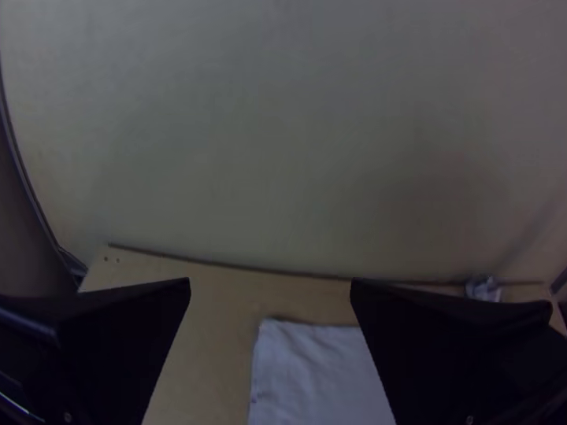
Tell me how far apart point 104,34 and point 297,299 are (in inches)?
18.78

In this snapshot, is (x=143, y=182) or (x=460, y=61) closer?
(x=460, y=61)

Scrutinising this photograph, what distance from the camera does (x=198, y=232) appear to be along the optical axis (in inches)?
16.66

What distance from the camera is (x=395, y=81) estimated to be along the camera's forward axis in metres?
0.270

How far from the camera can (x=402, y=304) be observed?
2.76 inches

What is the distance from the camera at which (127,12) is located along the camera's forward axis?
20.5 centimetres

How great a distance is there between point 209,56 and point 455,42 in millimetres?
290

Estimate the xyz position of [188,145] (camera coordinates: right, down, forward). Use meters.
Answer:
(-0.120, -0.085, 0.326)

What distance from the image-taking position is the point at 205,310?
385 millimetres

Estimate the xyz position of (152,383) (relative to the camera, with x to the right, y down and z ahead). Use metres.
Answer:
(-0.040, 0.053, 0.065)

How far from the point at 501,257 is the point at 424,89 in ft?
1.465

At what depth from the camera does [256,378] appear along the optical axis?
31.4 centimetres

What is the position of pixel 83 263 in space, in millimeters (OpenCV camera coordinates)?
(-455, 116, 494)

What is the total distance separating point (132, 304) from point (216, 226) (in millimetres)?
360

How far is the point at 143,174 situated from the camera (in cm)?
35.1

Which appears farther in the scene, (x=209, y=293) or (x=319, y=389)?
(x=209, y=293)

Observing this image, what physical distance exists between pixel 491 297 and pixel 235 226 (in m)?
0.586

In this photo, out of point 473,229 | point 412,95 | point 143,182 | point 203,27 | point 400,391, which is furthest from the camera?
point 473,229

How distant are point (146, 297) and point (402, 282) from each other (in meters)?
0.523

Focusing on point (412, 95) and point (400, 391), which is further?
point (412, 95)

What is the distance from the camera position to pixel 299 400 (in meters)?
0.300

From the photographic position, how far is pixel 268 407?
0.938 ft

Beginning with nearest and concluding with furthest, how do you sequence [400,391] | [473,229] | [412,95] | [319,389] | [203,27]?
[400,391] → [203,27] → [412,95] → [319,389] → [473,229]
